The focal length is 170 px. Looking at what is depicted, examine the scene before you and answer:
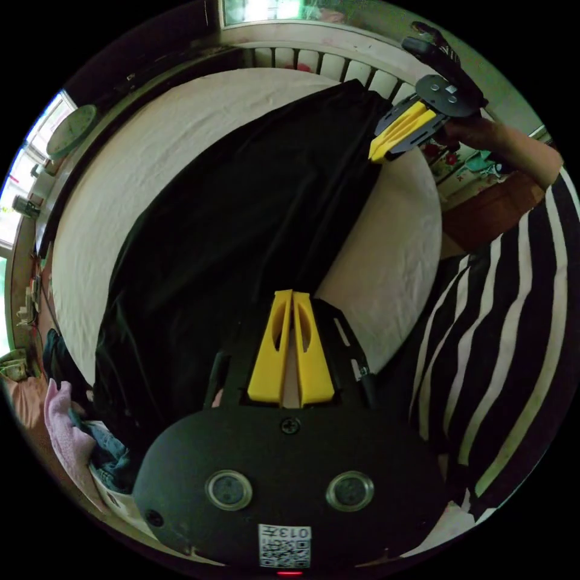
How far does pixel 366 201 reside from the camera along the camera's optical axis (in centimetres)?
25.1

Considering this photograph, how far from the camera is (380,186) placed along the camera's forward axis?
0.844 ft

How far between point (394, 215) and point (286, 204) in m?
0.193

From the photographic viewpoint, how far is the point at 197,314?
226 millimetres

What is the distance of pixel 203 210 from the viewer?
9.21 inches

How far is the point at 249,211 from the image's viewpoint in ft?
0.785

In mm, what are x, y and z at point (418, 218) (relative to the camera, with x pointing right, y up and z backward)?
(249, 151, -261)

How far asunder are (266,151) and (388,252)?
0.919 feet

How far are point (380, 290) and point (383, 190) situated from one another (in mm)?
193

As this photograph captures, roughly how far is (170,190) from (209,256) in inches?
6.44

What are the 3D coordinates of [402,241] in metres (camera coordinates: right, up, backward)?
(0.192, 0.093, -0.253)

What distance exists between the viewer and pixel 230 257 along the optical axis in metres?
0.235

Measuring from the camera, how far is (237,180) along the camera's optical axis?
23.9cm

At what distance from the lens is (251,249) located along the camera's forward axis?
0.237 metres

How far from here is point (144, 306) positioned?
0.214 m

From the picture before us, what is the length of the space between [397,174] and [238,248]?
355 mm

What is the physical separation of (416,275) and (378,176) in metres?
0.200

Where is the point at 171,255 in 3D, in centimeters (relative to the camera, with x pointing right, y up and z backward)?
(-19.3, 6.4, -22.6)
